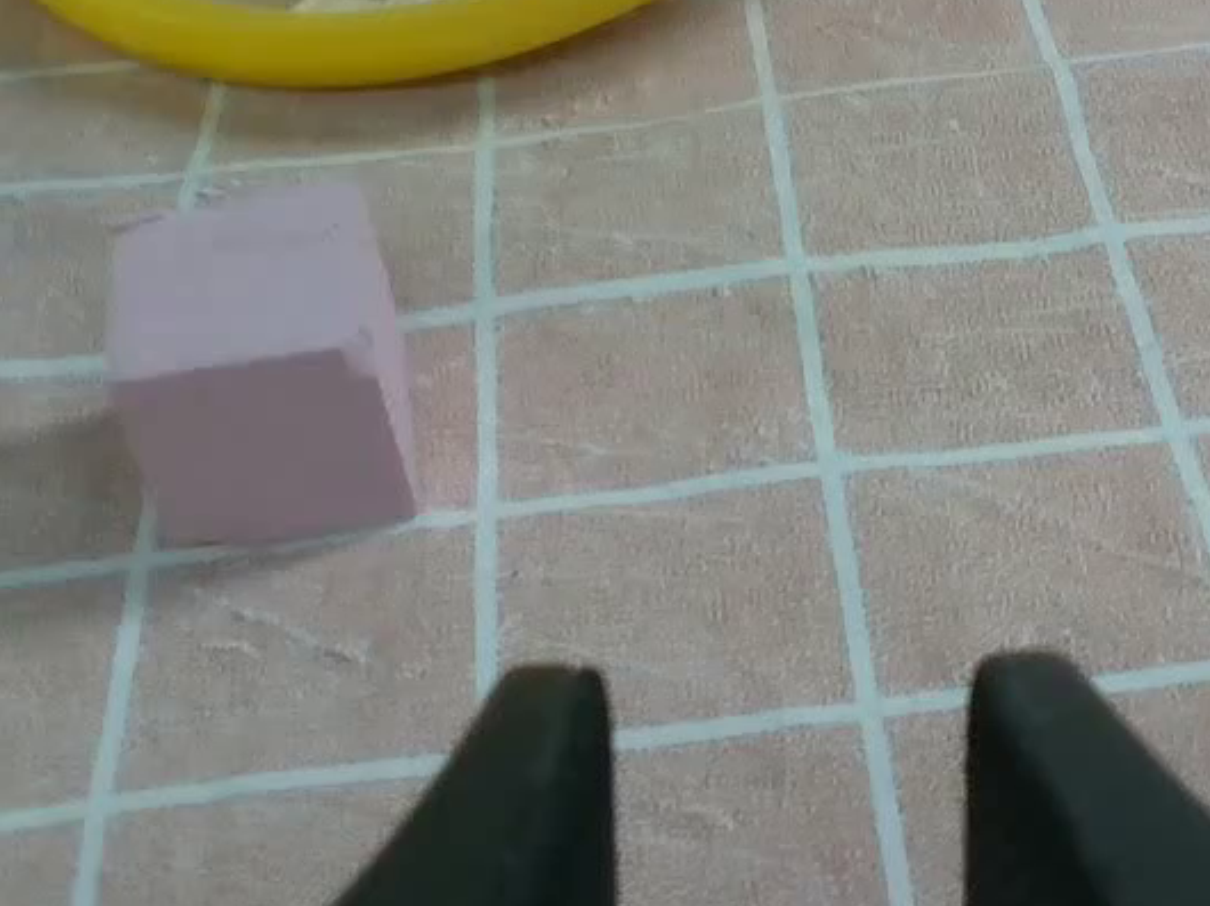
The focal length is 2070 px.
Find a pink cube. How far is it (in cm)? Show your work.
Position in the image: (259, 368)
Endpoints: (226, 199), (289, 540)
Apparent size = sqrt((289 - 226)^2 + (540 - 199)^2) = 347 px
True size: about 4.8 cm
Depth = focal length * true size / apparent size = 2070 * 4.8 / 347 = 28.6 cm
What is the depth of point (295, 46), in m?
0.356
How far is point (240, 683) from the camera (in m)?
0.272
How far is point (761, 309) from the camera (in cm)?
31.3
